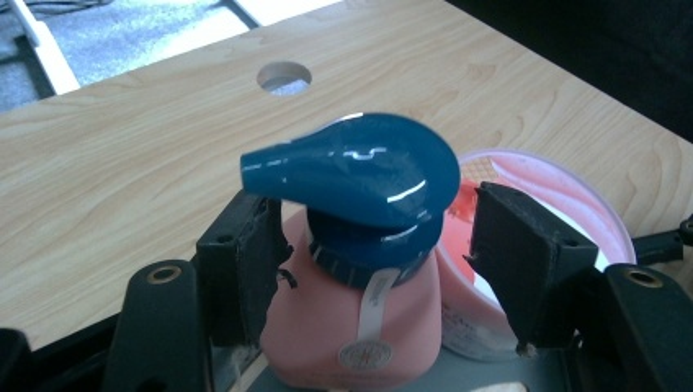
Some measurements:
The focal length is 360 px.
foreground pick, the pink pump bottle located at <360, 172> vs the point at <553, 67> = pink pump bottle located at <360, 172>
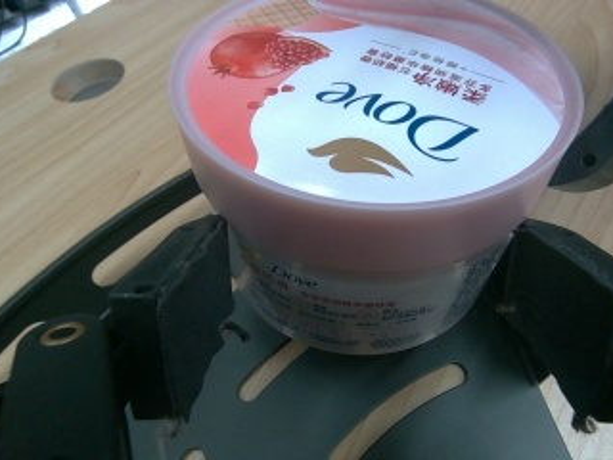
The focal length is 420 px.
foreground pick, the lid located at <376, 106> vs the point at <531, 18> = lid located at <376, 106>
